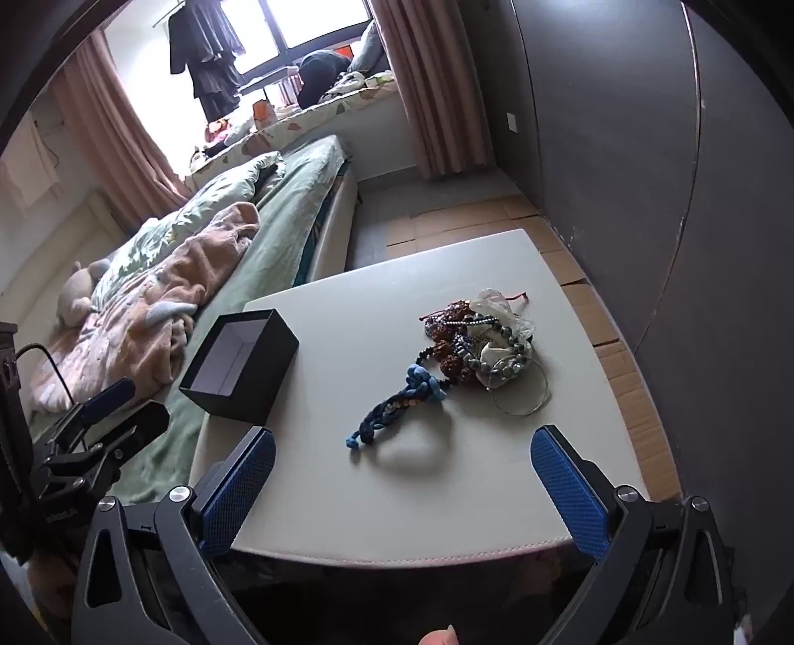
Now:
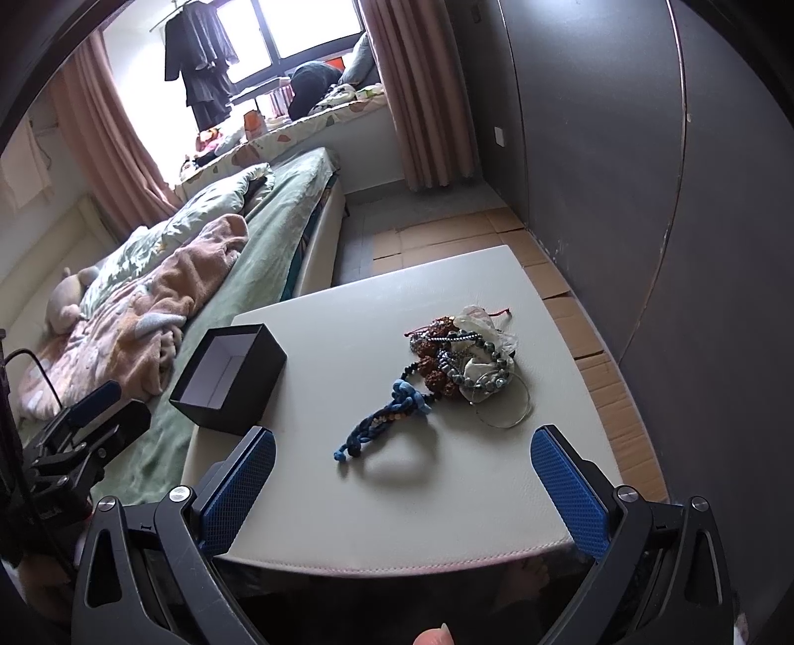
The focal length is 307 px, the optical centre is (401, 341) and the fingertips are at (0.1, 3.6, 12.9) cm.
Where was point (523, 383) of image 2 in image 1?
[541, 369]
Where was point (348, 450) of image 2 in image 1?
[361, 437]
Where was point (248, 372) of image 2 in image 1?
[259, 359]
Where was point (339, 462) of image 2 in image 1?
[351, 449]
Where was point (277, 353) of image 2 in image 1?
[289, 339]
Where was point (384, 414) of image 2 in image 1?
[398, 400]
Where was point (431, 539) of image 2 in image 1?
[445, 530]
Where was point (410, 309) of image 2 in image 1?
[425, 295]
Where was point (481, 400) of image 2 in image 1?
[498, 386]
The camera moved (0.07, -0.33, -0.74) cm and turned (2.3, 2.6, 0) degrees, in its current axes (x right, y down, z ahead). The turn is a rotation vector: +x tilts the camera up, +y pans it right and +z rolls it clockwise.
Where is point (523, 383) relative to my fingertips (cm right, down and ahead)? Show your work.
Same point in image 1: (541, 369)
Lens distortion: small
With the camera's turn undone = (541, 369) rotated by (-2.3, -2.6, 0) degrees = (525, 381)
Shift in x = 525 - 523 = 2 px, too small to triangulate
Depth: about 25.2 cm
Right of the camera: about 10.7 cm
Down from the camera: about 3.7 cm
From the fingertips = (right, down, depth) - fingertips = (10.7, 3.7, 25.2) - (0.1, 3.6, 12.9) = (10.6, 0.1, 12.3) cm
Between the fingers? no
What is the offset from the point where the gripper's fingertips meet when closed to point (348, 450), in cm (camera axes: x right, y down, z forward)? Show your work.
Same point in image 1: (361, 437)
Lens distortion: small
With the camera's turn undone = (361, 437) rotated by (-2.3, -2.6, 0) degrees = (346, 451)
Shift in x = 346 - 348 = -2 px, too small to triangulate
Depth: about 24.9 cm
Right of the camera: about -4.6 cm
Down from the camera: about 9.4 cm
From the fingertips = (right, down, depth) - fingertips = (-4.6, 9.4, 24.9) - (0.1, 3.6, 12.9) = (-4.7, 5.8, 12.0) cm
Between the fingers? no
